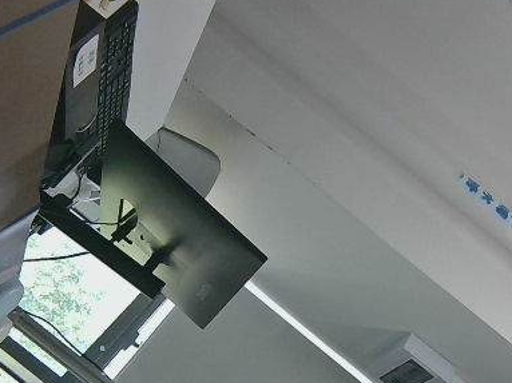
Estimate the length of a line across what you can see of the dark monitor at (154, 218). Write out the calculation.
Real size ≈ 31.5 cm
Edge pixels: (102, 168), (234, 293)
Apparent size = √((234 − 102)² + (293 − 168)²) = 182 px
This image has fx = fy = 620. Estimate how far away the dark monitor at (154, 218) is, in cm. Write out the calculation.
Distance from the camera = focal length × real size ÷ apparent size = 620 × 31.5 ÷ 182 = 107.3 cm
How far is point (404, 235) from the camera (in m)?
2.362
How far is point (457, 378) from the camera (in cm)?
257.9
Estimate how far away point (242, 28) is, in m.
2.460
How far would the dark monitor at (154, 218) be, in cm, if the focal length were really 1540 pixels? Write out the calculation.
Distance from the camera = focal length × real size ÷ apparent size = 1540 × 31.5 ÷ 182 = 266.5 cm
